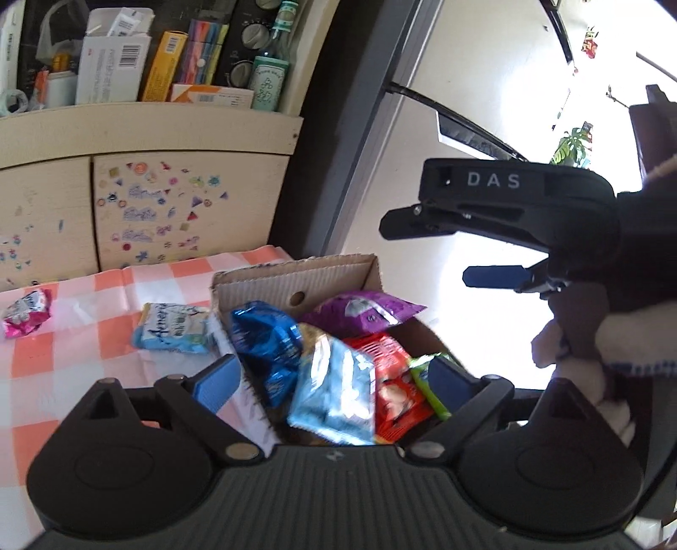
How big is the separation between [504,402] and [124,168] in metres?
0.39

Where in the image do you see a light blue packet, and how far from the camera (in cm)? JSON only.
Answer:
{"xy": [334, 393], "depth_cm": 19.1}

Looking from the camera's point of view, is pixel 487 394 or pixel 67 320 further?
pixel 67 320

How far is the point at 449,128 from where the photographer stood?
0.40m

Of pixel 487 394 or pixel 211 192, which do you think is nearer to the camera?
pixel 487 394

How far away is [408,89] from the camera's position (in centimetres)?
32.0

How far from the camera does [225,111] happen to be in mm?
313

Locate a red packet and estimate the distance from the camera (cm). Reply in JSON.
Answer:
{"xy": [393, 380], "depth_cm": 24.0}

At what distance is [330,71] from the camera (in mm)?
425

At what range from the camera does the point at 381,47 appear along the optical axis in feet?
1.12

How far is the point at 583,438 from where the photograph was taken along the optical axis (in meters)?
0.05

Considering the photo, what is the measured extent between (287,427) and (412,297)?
1.764 feet

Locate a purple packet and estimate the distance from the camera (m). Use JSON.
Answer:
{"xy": [359, 313], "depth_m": 0.289}

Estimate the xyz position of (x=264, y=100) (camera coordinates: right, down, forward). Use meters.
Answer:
(-0.094, -0.245, 0.364)

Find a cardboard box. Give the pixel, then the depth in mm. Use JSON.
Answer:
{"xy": [296, 275], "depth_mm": 297}

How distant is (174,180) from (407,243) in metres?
0.38

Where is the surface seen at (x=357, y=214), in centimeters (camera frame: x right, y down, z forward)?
(3.0, -9.3, 41.9)

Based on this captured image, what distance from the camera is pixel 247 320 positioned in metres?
0.20

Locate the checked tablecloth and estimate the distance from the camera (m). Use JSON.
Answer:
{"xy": [84, 338], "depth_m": 0.240}

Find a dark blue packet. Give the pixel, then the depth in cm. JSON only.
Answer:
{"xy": [266, 342], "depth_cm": 20.4}

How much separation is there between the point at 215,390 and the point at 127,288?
0.946ft

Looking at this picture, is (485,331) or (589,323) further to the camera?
(485,331)

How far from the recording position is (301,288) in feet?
1.03
